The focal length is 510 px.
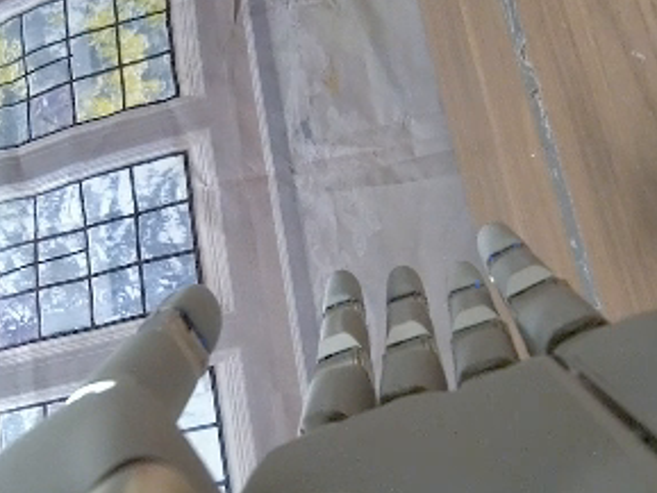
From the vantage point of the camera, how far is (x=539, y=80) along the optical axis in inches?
11.01

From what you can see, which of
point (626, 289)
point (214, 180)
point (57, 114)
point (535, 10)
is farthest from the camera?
point (57, 114)

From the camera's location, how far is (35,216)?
1.979 feet

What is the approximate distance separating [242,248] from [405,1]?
0.320 meters

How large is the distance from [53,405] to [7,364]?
0.078 m

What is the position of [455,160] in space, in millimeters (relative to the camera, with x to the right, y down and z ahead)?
(136, -84, 547)

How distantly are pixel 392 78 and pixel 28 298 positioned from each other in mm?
478

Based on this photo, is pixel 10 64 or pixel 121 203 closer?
pixel 121 203

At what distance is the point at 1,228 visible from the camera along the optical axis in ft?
2.007

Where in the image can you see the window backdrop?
(67,257)

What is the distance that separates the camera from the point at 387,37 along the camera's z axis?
0.584m

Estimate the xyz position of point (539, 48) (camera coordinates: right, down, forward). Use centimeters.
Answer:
(11.1, -9.6, 27.2)

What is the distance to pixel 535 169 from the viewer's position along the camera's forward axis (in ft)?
1.032

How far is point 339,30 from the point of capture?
1.944 ft

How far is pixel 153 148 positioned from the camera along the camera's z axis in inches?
23.17

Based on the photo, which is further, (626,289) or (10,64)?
(10,64)

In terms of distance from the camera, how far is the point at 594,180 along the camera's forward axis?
23.9 centimetres

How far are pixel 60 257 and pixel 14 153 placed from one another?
0.479 ft
